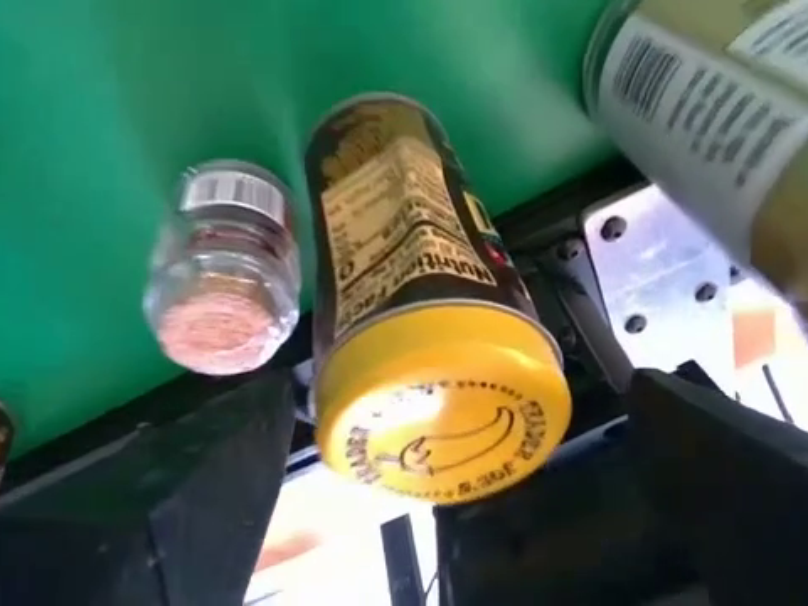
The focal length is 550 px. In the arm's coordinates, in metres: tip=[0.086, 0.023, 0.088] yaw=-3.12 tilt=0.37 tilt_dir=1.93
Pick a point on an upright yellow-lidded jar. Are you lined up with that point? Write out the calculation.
Upright yellow-lidded jar: pixel (438, 388)
Spot straight below the gripper: (462, 396)
Gap right in the picture ≈ -0.008 m
Gap up in the picture ≈ 0.016 m
Picture right, in the arm's axes = (cos(yaw), sin(yaw)) = (cos(-3.12), sin(-3.12)) = (-1.000, -0.022)
Picture up, in the arm's axes = (-sin(yaw), cos(yaw)) = (0.022, -1.000)
Move = gap right × picture right + gap up × picture up = -0.008 × (-1.000, -0.022) + 0.016 × (0.022, -1.000) = (0.008, -0.016) m
Goal = tip + move = (0.086, 0.023) + (0.008, -0.016) = (0.094, 0.007) m
Distance to move = √(0.008² + (-0.016)²) = 0.018 m
Lined up (within 0.02 m)? 0.018 < 0.02, so yes
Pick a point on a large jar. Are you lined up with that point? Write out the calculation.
Large jar: pixel (783, 135)
Spot straight below the gripper: (462, 396)
Gap right in the picture ≈ 0.061 m
Gap up in the picture ≈ 0.044 m
Picture right, in the arm's axes = (cos(yaw), sin(yaw)) = (cos(-3.12), sin(-3.12)) = (-1.000, -0.022)
Picture up, in the arm's axes = (-sin(yaw), cos(yaw)) = (0.022, -1.000)
Move = gap right × picture right + gap up × picture up = 0.061 × (-1.000, -0.022) + 0.044 × (0.022, -1.000) = (-0.060, -0.045) m
Goal = tip + move = (0.086, 0.023) + (-0.060, -0.045) = (0.026, -0.022) m
Distance to move = √((-0.060)² + (-0.045)²) = 0.075 m
Lined up (within 0.02 m)? 0.075 ≥ 0.02, so no
